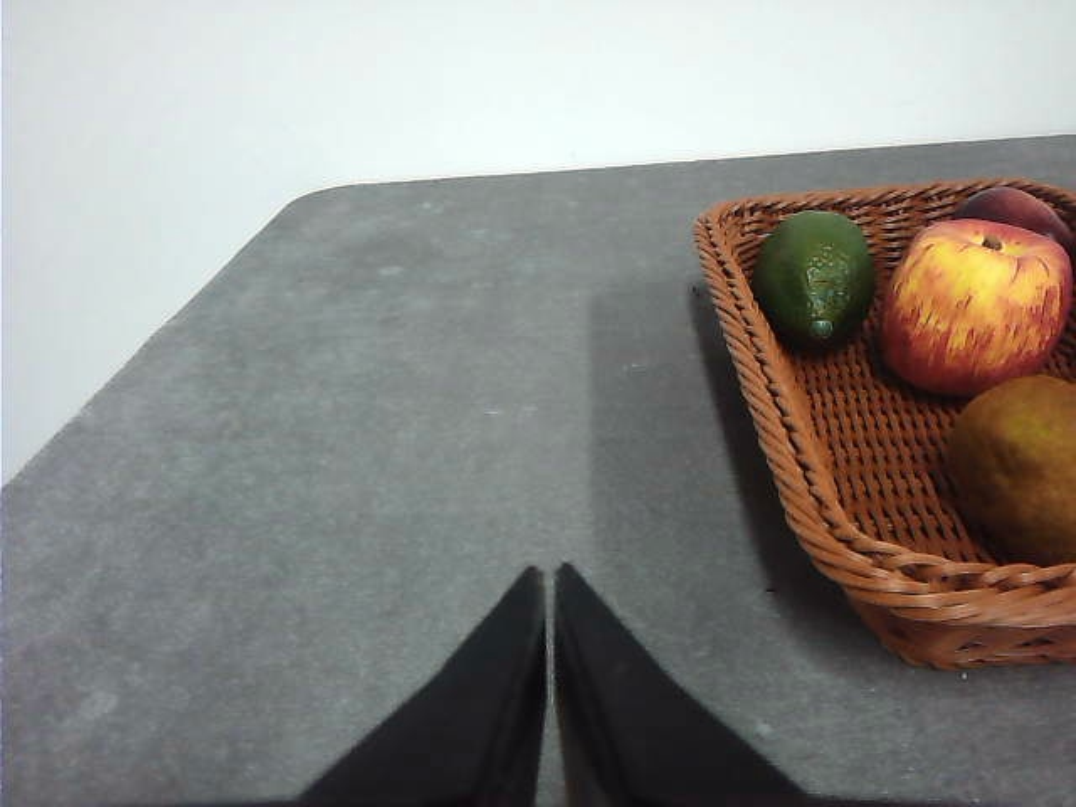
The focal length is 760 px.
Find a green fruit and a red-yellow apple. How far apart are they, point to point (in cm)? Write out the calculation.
Green fruit: at (812, 281), depth ≈ 34.7 cm
Red-yellow apple: at (977, 303), depth ≈ 29.5 cm
Difference in the image plane ≈ 4.8 cm
Depth difference = 34.7 - 29.5 = 5.2 cm
Total distance = sqrt(difference in the image plane^2 + depth difference^2) = sqrt(4.8^2 + 5.2^2) = 7.1 cm
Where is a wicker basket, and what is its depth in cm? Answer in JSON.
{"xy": [853, 441], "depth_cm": 31.6}
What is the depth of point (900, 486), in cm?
29.2
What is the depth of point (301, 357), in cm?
44.1
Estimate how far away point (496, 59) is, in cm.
66.1
